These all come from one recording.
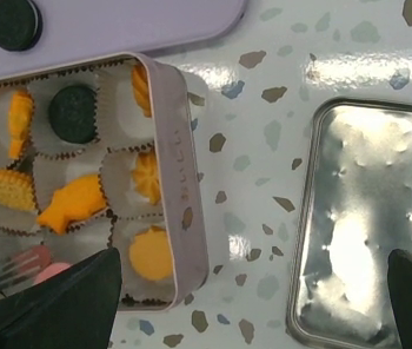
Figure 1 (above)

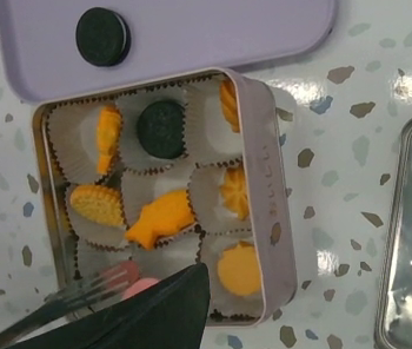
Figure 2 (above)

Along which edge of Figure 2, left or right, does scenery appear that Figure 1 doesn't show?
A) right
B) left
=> B
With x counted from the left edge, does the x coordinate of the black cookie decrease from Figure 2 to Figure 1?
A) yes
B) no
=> A
